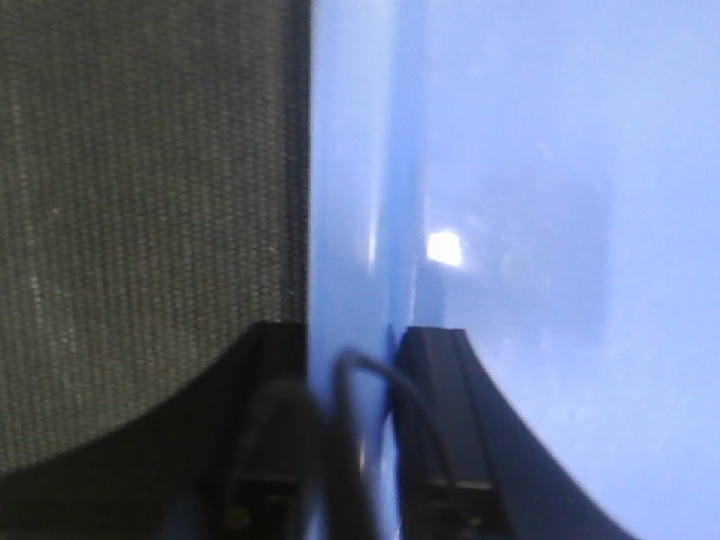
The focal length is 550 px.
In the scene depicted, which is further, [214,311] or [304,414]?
[214,311]

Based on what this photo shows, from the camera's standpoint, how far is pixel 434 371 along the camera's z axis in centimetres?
9.2

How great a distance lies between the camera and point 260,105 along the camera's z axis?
0.453 feet

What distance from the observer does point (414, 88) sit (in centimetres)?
12.7

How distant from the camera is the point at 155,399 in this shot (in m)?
0.149

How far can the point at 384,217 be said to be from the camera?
0.364 feet

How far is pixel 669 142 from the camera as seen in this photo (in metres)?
0.127

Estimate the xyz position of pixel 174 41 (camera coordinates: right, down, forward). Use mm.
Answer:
(-42, -50, 136)

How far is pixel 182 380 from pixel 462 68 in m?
0.106

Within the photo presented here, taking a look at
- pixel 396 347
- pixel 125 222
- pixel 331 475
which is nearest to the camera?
pixel 331 475

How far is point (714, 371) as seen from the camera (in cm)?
13.4

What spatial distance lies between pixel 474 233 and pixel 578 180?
26 mm

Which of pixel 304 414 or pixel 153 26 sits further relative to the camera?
pixel 153 26

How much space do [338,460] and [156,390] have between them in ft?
0.246

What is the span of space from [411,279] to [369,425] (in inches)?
1.61

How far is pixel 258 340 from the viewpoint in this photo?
101 millimetres

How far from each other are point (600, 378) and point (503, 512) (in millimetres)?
85

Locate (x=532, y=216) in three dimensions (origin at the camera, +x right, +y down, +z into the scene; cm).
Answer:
(4.3, -0.7, 13.0)

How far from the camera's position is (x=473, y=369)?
94 mm

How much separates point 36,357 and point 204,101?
0.081 m

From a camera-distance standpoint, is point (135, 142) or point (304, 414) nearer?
point (304, 414)

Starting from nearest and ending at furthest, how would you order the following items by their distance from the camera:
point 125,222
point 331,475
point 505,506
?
point 505,506, point 331,475, point 125,222

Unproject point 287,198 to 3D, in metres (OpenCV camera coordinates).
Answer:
(-0.015, -0.012, 0.141)
